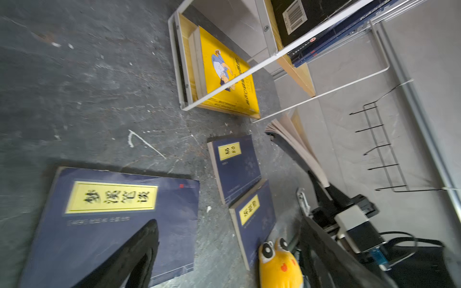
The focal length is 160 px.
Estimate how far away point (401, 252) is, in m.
0.24
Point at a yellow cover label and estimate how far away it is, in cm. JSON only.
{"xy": [93, 196], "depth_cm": 18.2}
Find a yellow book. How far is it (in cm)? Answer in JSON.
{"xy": [218, 65], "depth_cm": 35.8}
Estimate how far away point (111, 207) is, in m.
0.19
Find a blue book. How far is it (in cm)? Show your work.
Position in the image: (234, 160)
Edge pixels: (228, 138), (242, 193)
Size in pixels = √((242 - 228)² + (193 - 138)²) = 57 px
Physical size ≈ 13.5 cm
Depth = focal length · physical size / size in pixels = 160 · 13.5 / 57 = 37.9 cm
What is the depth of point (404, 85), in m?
0.62
